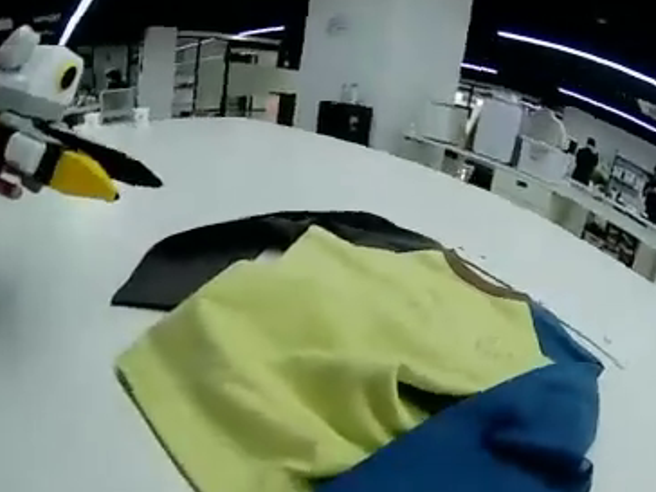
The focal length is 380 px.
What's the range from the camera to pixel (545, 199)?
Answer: 196.0 cm
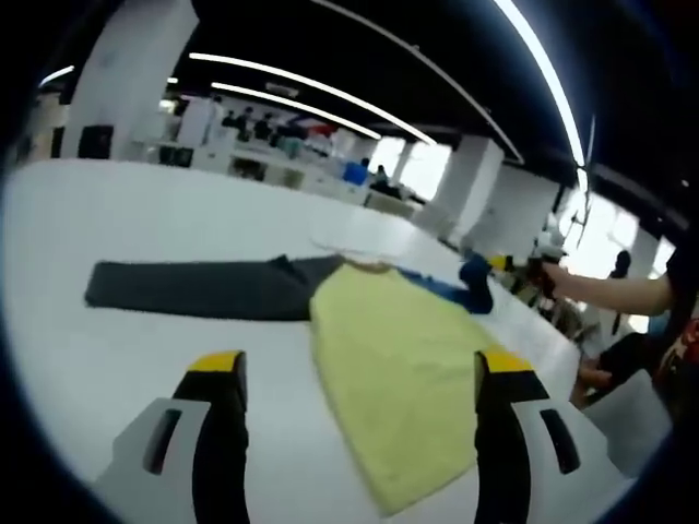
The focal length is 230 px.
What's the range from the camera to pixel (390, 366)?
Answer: 24.3 cm
